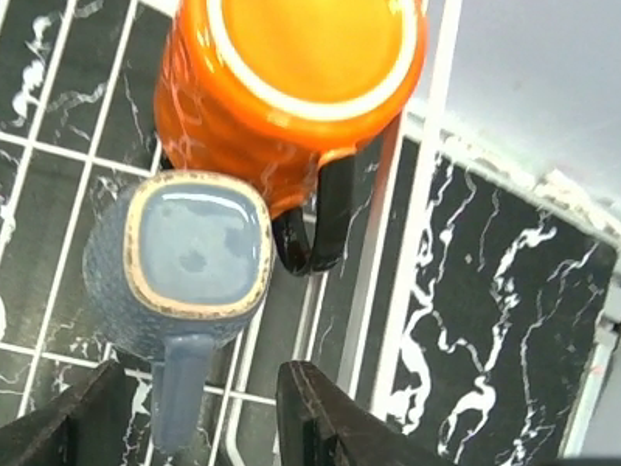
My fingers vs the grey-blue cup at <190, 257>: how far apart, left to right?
0.004 metres to the left.
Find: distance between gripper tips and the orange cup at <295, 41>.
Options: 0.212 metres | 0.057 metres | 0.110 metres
0.110 metres
